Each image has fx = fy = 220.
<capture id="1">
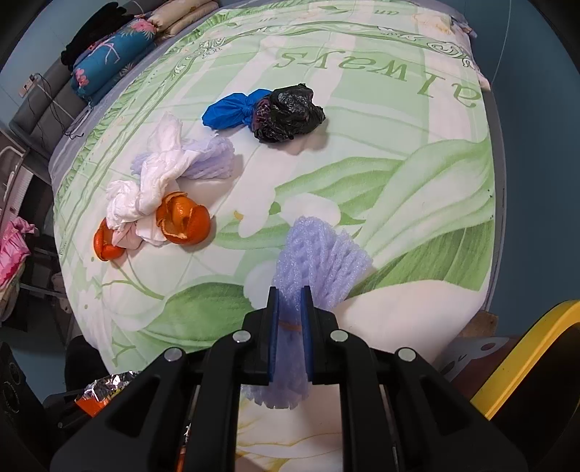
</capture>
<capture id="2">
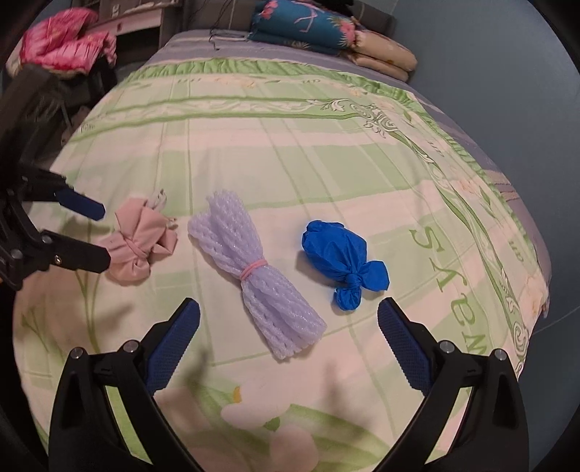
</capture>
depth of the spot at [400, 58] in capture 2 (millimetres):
1120
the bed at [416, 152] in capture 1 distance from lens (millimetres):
183
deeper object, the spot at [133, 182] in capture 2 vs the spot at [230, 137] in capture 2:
spot at [230, 137] in capture 2
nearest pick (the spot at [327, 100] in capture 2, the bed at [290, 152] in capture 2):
bed at [290, 152] in capture 2
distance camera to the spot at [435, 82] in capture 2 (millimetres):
1122
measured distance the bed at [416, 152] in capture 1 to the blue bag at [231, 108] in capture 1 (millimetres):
221
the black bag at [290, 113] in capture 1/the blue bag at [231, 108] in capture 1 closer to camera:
black bag
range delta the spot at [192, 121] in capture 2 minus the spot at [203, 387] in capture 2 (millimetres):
186
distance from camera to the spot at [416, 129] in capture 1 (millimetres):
191
